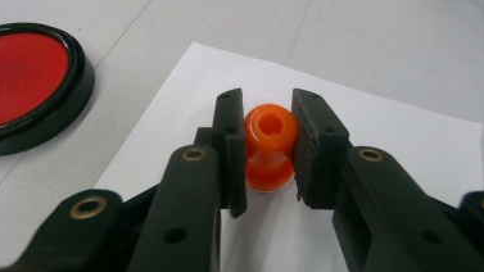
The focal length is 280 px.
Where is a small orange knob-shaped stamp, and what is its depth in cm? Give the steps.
Location: (268, 122)
Edge pixels: (270, 104), (270, 191)
Apparent span = 191 - 104 = 87 px
True span: about 3.3 cm
Depth = focal length * true span / apparent span = 280 * 3.3 / 87 = 10.6 cm
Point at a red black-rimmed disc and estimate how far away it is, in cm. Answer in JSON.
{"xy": [35, 73], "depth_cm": 12.4}
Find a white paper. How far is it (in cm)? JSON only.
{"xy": [283, 259], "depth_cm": 10.0}
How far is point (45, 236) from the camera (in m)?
0.050
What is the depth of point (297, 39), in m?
0.154
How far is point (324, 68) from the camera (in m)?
0.143
